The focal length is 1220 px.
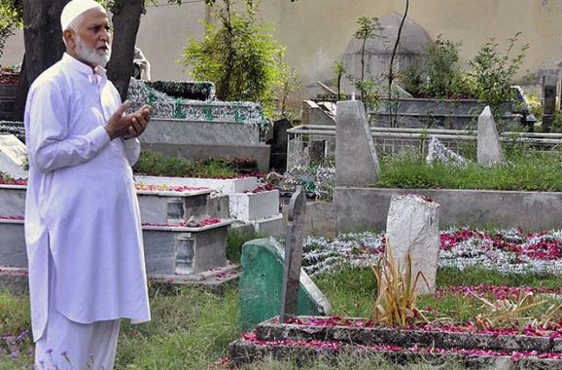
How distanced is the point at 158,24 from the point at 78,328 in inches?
1115

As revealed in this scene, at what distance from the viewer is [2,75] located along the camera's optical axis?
22590 millimetres

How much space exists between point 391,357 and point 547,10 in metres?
26.3

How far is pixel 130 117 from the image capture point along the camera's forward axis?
20.9 feet

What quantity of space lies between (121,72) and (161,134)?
4.16 meters

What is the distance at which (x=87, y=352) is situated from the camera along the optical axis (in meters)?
6.33

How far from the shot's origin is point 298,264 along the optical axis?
23.4 feet

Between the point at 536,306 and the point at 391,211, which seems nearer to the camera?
the point at 536,306

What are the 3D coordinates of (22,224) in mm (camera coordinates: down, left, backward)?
(324, 2124, -9997)

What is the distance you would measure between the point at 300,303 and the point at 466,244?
336 cm

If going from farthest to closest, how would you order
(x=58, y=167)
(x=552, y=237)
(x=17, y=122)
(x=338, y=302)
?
(x=17, y=122) → (x=552, y=237) → (x=338, y=302) → (x=58, y=167)

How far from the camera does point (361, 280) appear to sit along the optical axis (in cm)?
980

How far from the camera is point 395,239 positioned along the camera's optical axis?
913 cm

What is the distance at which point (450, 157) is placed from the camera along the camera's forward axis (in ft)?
43.7

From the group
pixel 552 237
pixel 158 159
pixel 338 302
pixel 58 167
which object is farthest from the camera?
pixel 158 159

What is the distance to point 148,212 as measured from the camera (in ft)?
32.7

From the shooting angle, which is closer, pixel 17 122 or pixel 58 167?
pixel 58 167

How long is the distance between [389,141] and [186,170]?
321 centimetres

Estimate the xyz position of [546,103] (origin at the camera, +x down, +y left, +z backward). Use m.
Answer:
(-1.59, -5.22, -24.03)

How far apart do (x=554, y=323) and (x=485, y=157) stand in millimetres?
6533

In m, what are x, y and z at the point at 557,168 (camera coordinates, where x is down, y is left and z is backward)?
(-0.16, -2.74, -12.14)

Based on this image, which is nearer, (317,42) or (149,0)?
(149,0)

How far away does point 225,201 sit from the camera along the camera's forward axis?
11.0m
